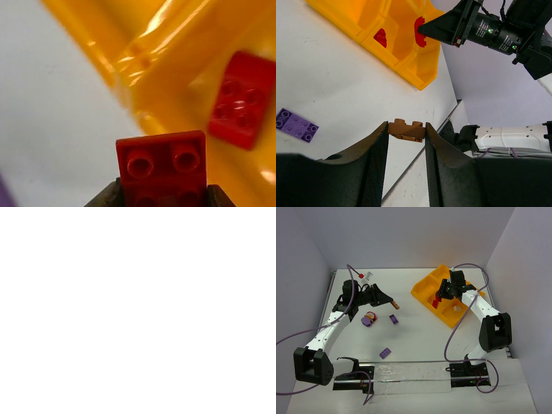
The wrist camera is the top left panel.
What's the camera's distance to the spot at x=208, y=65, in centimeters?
26.0 centimeters.
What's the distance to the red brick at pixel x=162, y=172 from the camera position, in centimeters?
13.3 centimeters.
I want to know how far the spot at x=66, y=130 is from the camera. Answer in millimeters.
343 millimeters.
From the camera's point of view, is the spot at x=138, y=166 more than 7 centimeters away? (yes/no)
Yes.
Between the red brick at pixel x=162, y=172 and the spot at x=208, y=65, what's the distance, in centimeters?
14.3 centimeters.
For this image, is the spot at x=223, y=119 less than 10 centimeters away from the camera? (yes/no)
No.
